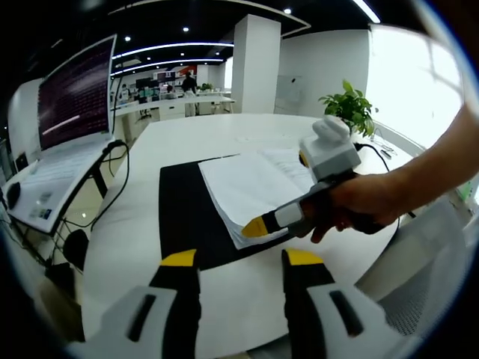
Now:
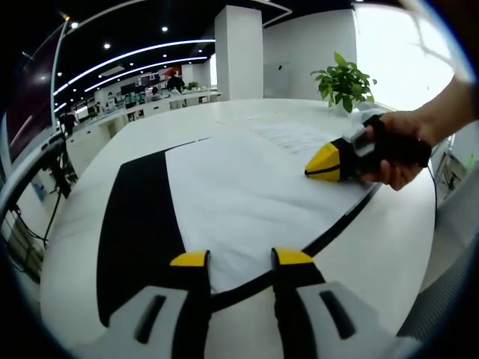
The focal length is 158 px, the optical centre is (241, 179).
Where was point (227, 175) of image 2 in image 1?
[246, 188]
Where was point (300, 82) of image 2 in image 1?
[310, 97]
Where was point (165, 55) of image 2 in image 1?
[182, 54]
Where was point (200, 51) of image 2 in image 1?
[217, 53]
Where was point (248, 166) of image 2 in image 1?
[260, 184]
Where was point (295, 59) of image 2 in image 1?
[308, 74]
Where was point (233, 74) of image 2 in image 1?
[247, 83]
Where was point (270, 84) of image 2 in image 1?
[282, 95]
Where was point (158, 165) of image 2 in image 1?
[195, 174]
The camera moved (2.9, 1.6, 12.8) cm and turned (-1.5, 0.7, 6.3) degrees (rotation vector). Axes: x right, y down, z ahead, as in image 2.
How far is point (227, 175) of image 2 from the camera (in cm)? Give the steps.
In image 1: (246, 188)
Lens distortion: small
With the camera's turn undone = (246, 188) rotated by (1.5, -0.7, -6.3) degrees = (245, 183)
Disparity in x = 245 - 227 = 18 px
Pixels from centre = 245 - 241 = 4 px
Depth = (focal length · move right - pixels from centre · move ahead) / disparity = (158 · 2.9 - 4 · 12.8) / 18 = (458.2 - 51.2) / 18 = 407 / 18 = 22.6 cm
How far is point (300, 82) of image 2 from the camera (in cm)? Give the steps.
In image 1: (310, 97)
Lens distortion: too large to triangulate
Estimated depth ≈ 244.9 cm
